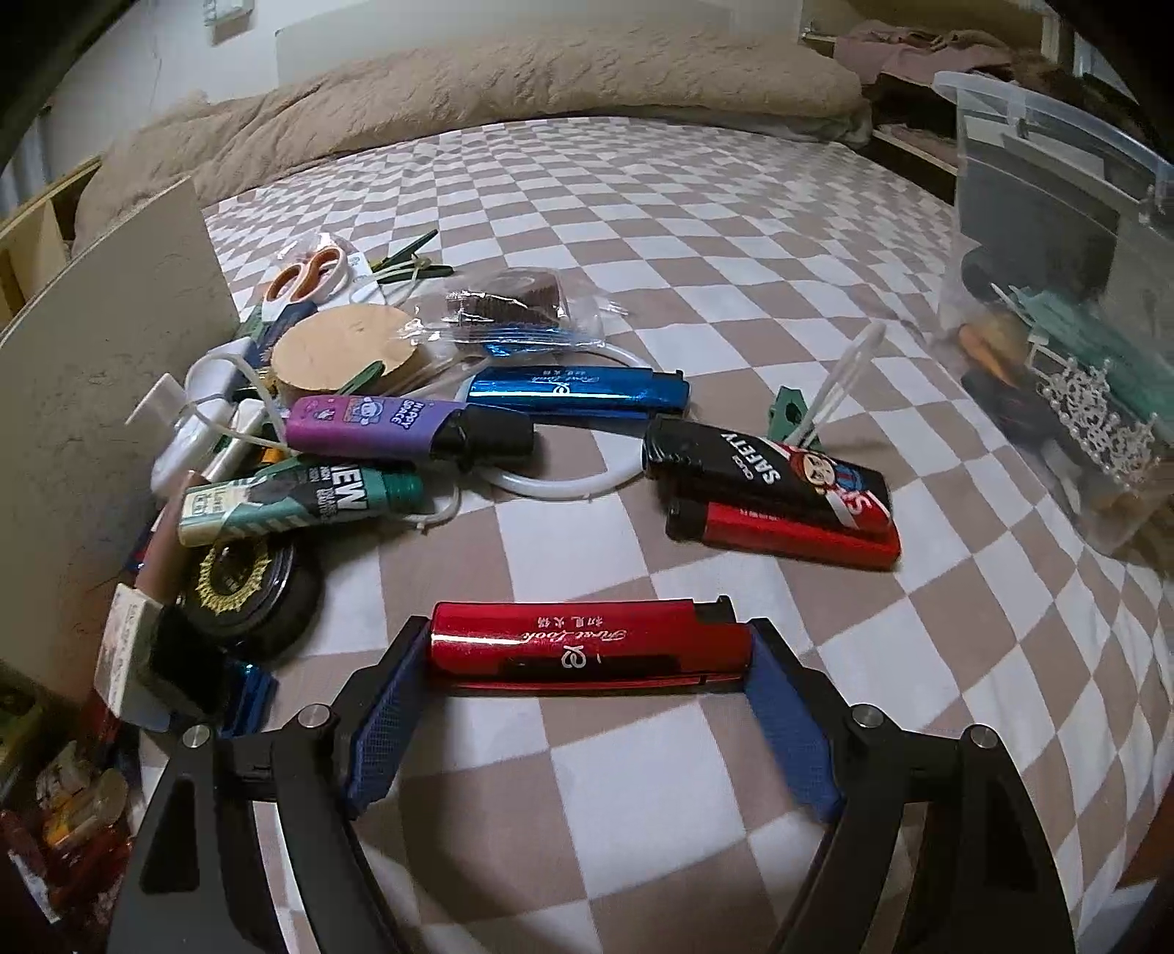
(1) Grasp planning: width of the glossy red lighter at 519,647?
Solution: about 2.1 cm
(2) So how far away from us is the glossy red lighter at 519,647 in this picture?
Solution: about 10.1 cm
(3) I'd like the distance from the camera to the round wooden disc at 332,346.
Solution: about 15.7 cm
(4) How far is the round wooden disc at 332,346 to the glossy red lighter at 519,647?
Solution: about 14.5 cm
